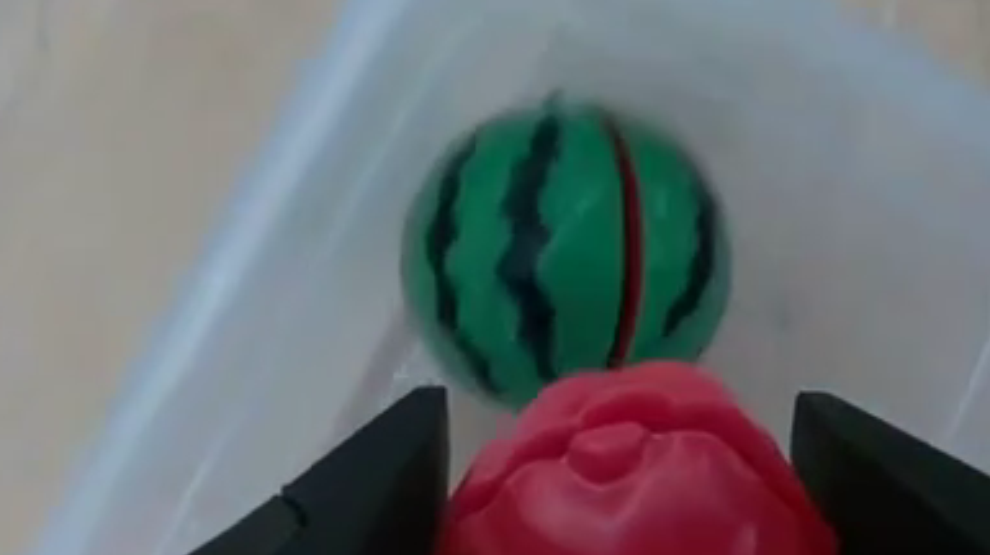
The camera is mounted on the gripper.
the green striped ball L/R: Left
